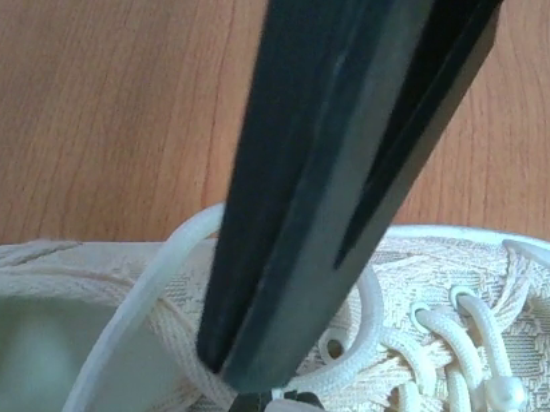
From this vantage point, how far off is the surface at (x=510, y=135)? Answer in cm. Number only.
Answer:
23
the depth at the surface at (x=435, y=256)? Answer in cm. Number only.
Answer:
14
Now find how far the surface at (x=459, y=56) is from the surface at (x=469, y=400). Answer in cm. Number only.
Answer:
9
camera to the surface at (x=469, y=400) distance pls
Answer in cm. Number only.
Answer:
13
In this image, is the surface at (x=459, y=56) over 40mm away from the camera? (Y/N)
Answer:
Y
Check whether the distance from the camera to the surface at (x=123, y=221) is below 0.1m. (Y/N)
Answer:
N
